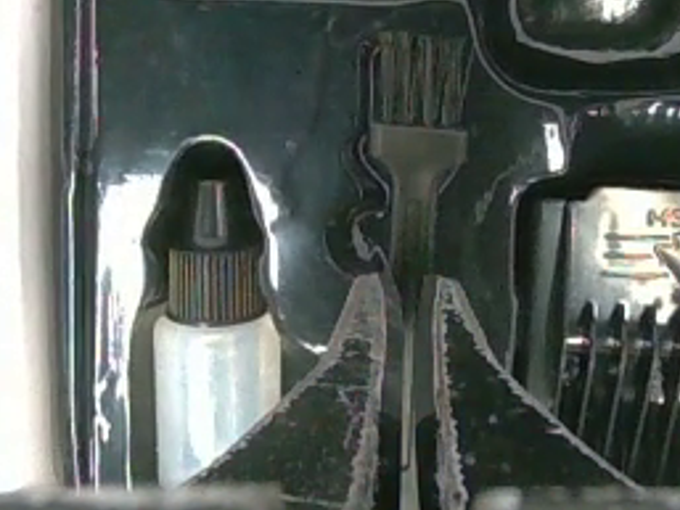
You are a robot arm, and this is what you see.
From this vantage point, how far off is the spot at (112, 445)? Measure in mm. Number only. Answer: 174
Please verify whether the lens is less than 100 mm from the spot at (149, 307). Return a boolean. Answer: false
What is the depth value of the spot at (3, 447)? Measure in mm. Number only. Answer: 170
